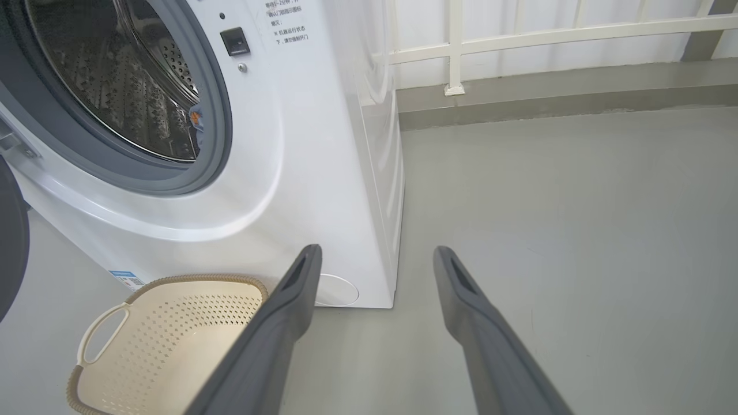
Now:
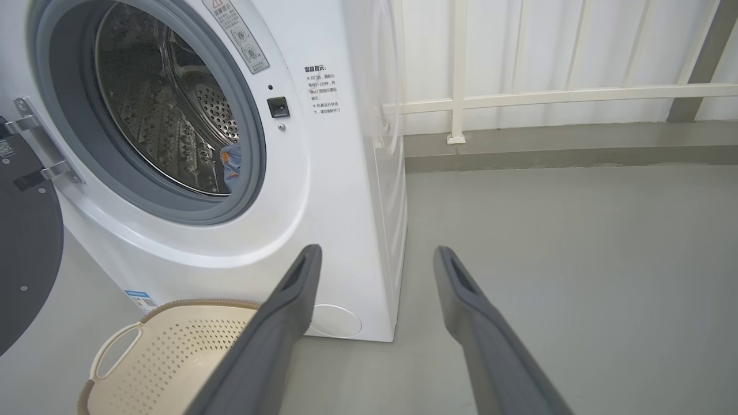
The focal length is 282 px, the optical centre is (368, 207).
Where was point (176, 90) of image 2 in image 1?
[138, 48]
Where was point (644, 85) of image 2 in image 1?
[660, 20]
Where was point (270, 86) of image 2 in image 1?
[221, 15]
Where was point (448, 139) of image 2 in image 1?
[446, 90]
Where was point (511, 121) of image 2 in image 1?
[513, 68]
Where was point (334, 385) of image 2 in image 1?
[334, 353]
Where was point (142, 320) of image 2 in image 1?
[127, 301]
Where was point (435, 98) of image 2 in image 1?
[430, 44]
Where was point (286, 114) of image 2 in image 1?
[245, 50]
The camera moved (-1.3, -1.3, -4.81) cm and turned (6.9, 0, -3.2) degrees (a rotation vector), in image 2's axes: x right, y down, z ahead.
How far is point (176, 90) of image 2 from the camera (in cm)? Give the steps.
In image 1: (138, 48)
Lens distortion: too large to triangulate
Estimated depth ≈ 62.5 cm
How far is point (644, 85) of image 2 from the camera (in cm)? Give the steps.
In image 1: (660, 20)
Lens distortion: too large to triangulate
Estimated depth ≈ 92.2 cm
